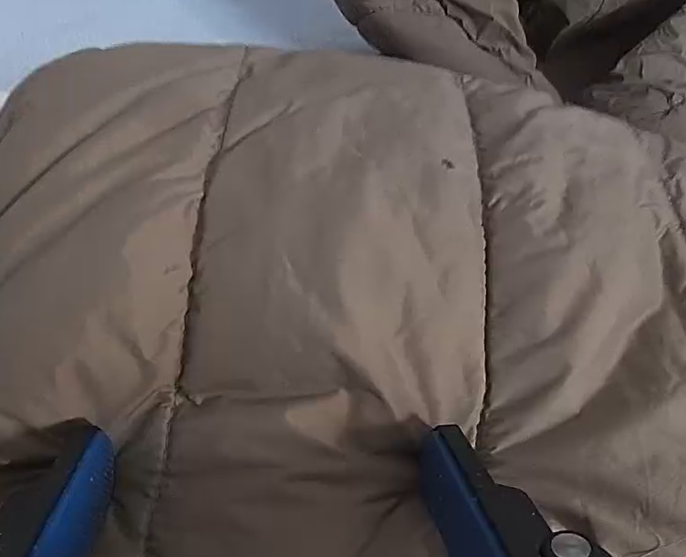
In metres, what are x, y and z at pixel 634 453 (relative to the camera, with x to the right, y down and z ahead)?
(0.067, 0.038, 0.111)

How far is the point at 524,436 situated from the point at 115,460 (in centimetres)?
8.3

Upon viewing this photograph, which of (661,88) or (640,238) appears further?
(661,88)

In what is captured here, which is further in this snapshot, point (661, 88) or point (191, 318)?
point (661, 88)

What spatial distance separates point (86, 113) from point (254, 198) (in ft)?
0.185

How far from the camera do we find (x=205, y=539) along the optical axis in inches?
3.73

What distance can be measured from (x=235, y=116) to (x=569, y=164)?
0.093 metres

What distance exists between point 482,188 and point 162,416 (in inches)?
3.62

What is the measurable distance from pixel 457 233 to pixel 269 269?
0.044 metres

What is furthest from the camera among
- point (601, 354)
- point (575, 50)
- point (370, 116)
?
point (575, 50)

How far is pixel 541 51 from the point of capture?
31.6 centimetres

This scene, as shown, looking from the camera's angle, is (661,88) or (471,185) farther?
(661,88)

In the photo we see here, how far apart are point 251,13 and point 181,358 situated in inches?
11.54

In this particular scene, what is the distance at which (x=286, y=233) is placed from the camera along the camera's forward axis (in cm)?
12.1

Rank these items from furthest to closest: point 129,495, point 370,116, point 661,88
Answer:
point 661,88, point 370,116, point 129,495

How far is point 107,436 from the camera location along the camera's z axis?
0.316 feet

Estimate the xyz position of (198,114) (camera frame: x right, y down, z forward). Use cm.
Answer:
(-3.7, -4.3, 13.8)

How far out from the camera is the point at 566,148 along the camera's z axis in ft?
0.498

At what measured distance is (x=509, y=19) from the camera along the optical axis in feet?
0.813

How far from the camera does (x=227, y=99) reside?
143mm

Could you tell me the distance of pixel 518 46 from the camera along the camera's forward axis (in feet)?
0.830

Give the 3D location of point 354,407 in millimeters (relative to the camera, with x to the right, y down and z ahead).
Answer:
(2, 25, 107)

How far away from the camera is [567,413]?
0.115 meters
